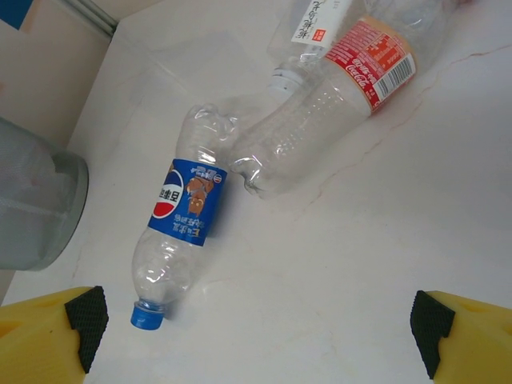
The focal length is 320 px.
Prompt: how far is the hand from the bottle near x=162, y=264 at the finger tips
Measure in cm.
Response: Looks like 22.3 centimetres.

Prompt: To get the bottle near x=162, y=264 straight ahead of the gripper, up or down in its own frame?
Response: Move the gripper down.

